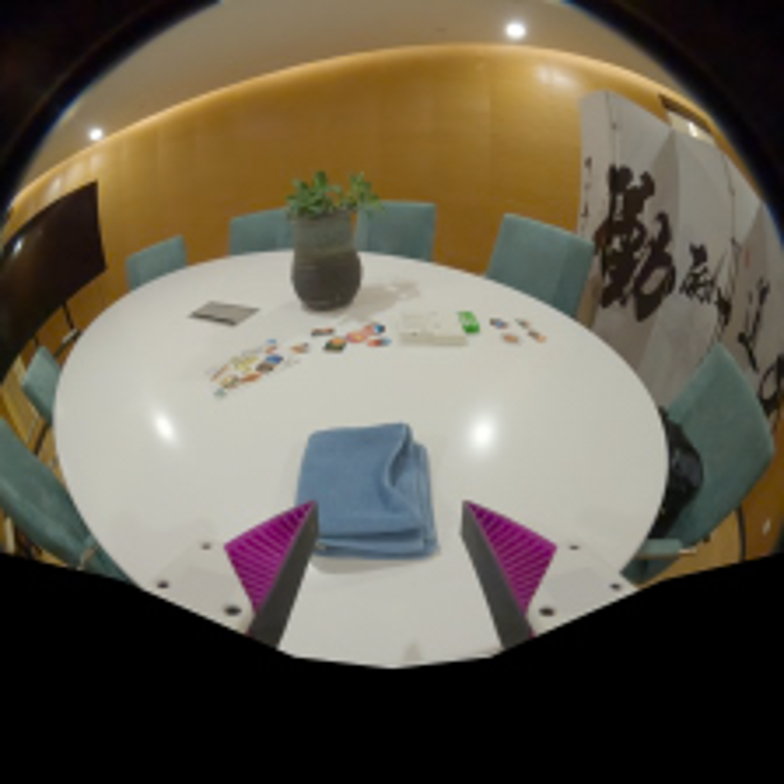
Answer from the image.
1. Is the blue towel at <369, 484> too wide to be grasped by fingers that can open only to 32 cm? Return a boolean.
false
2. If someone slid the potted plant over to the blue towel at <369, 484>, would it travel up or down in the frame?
down
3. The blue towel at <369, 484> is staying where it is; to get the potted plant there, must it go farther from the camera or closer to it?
closer
